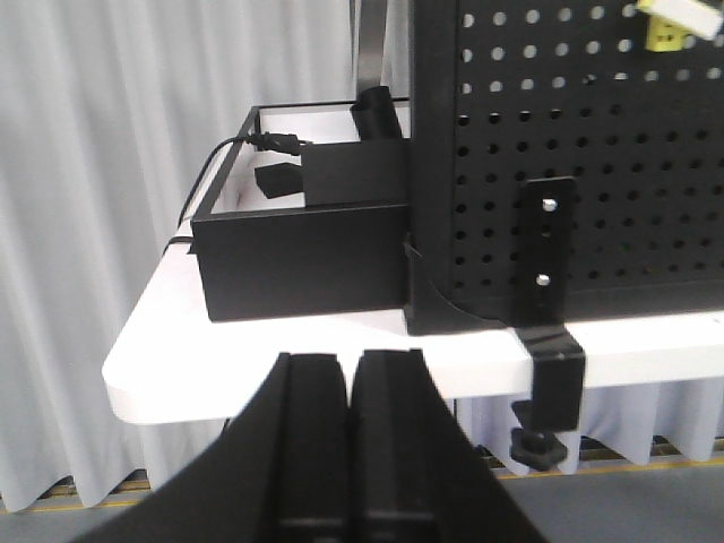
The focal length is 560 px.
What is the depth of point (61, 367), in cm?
115.6
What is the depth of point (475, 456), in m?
0.081
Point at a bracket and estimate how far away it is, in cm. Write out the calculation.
Pixel: (551, 410)
Edges: (546, 470), (551, 178)
Size in pixels = √((551 - 546)² + (470 - 178)²) = 292 px
Actual size ≈ 18.1 cm
Depth = focal length × actual size / size in pixels = 560 × 18.1 / 292 = 34.7 cm
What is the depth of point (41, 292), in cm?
109.1
